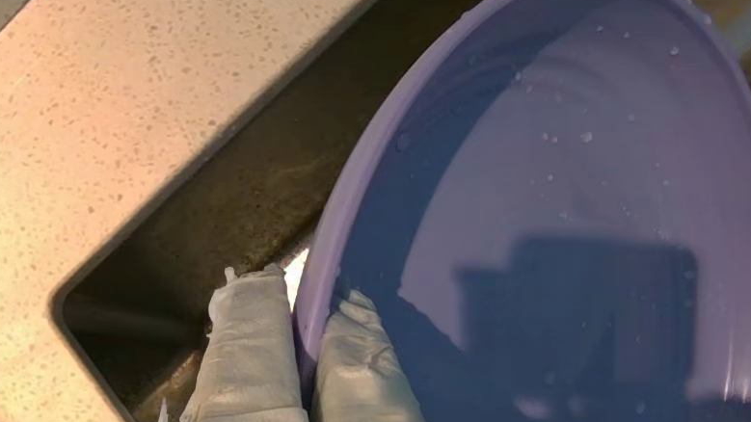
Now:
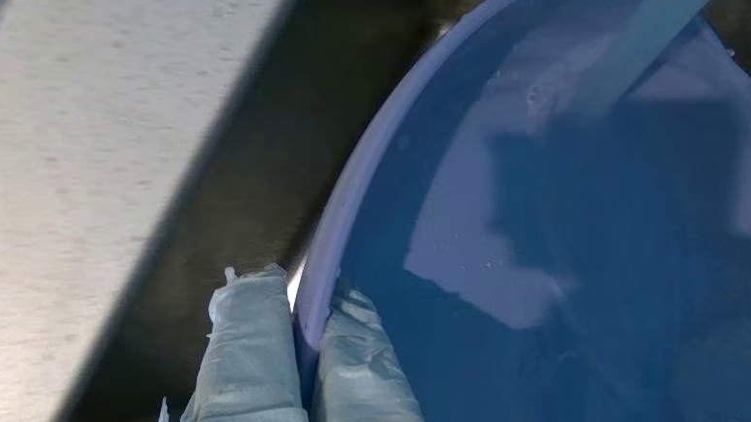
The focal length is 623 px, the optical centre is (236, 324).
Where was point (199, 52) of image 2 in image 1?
out of view
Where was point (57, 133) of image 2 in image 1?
[166, 4]
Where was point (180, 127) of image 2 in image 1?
[286, 33]
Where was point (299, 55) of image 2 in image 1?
[411, 7]
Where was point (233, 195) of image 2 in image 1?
[307, 119]
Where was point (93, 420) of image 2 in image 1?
[109, 288]
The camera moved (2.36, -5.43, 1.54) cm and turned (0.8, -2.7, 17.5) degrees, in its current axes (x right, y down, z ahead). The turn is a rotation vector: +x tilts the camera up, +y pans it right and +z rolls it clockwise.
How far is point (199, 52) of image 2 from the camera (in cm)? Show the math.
Match in image 1: out of view, so can't triangulate
Estimated depth ≈ 31.5 cm
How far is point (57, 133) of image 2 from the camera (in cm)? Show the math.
Match in image 1: (166, 4)
Lens distortion: small
With the camera's turn undone = (166, 4) rotated by (-0.8, 2.7, -17.5) degrees = (105, 48)
Disparity in y = 48 − 133 = -85 px
Pixels from centre = 48 − 324 = -276 px
Depth = (focal length × move down − pixels from centre × move ahead) / disparity = (623 × (-5.43) − (-276) × 1.54) / (-85) = (-3382.89 − (-425.04)) / (-85) = -2957.85 / (-85) = 34.8 cm
